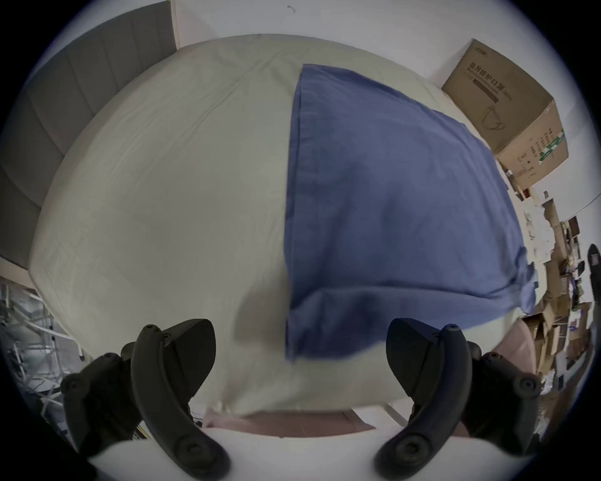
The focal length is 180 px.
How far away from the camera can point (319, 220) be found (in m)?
0.153

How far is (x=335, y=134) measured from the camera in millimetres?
191

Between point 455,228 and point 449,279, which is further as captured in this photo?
point 455,228

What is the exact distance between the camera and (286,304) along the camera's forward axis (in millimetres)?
131

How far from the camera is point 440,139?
9.79 inches

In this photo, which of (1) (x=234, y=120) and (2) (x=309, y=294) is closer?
(2) (x=309, y=294)

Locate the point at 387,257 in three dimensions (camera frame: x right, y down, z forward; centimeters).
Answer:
(7.9, 1.5, 15.1)

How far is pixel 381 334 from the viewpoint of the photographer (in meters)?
0.131

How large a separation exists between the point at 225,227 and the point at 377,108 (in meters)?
0.312

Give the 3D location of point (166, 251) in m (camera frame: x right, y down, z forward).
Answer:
(-0.116, 0.009, 0.125)

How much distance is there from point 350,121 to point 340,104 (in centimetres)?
4.9

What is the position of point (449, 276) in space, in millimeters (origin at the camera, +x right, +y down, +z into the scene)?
(169, 39, 154)

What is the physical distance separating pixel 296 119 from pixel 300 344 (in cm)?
24.5

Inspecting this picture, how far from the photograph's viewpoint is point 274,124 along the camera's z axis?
18.4cm

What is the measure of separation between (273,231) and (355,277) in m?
0.078

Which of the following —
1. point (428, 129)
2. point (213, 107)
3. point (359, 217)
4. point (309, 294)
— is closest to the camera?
point (309, 294)

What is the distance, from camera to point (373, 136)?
7.97 inches

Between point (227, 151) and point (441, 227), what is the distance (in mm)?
261

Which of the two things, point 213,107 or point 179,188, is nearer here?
point 179,188

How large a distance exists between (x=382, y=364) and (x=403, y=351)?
8.1 cm

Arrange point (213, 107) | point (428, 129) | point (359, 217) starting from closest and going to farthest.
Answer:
point (359, 217), point (213, 107), point (428, 129)

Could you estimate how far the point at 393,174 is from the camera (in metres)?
0.182

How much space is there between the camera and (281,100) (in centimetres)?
20.5
